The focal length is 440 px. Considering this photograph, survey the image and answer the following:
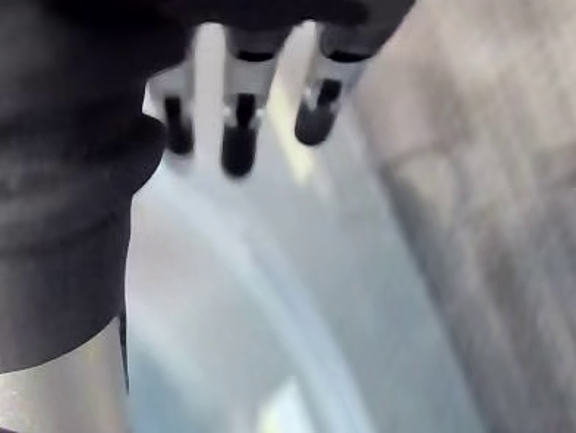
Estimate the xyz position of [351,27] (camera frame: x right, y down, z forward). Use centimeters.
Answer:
(1.3, -4.0, 9.3)

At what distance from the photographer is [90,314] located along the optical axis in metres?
0.066

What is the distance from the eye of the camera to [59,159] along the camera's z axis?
51 millimetres

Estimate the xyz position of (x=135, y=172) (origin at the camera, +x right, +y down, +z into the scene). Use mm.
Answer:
(-22, -6, 61)

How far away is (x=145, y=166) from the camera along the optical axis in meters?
0.063

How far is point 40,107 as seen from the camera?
4.7 cm

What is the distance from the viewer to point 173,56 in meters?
0.063

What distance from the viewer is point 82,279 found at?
0.204ft

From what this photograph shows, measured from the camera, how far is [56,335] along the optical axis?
6.4cm

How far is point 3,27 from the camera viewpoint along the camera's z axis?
0.041 meters

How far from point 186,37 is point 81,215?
0.032m

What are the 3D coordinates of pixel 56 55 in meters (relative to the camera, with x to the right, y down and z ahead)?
(-0.026, -0.018, 0.046)

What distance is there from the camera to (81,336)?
0.067 metres
